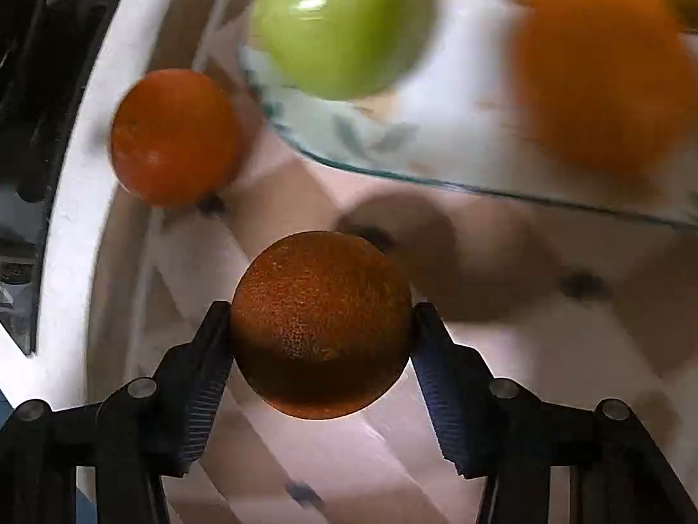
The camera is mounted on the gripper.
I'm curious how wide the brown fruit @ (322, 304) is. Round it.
About 5 centimeters, judging by the image.
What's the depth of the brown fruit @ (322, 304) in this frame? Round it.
9 centimeters or so.
